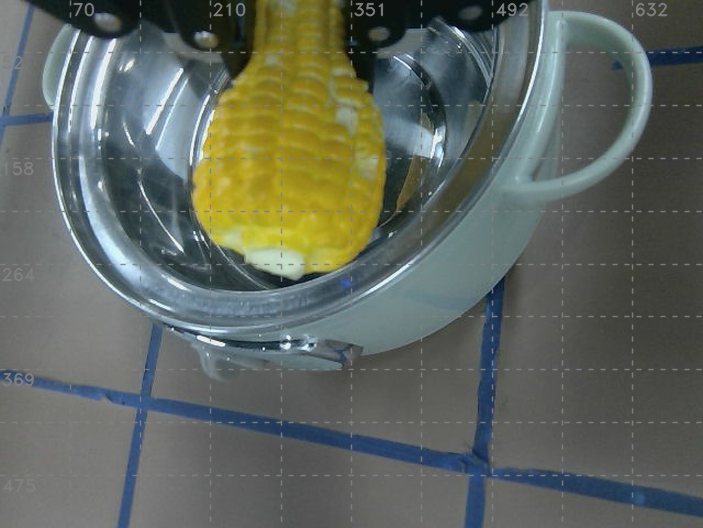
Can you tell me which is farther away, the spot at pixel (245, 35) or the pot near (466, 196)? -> the pot near (466, 196)
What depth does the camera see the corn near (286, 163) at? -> 11.9 cm
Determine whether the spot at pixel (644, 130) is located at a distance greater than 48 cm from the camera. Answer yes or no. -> no
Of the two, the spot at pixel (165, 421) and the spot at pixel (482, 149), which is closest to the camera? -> the spot at pixel (482, 149)
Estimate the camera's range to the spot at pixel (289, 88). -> 12.4 cm
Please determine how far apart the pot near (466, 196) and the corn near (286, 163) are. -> 8.0 cm
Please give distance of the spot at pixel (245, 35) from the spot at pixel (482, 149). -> 9.2 cm
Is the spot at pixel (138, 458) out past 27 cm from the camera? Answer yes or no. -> yes
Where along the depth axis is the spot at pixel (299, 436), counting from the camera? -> 31.6 cm
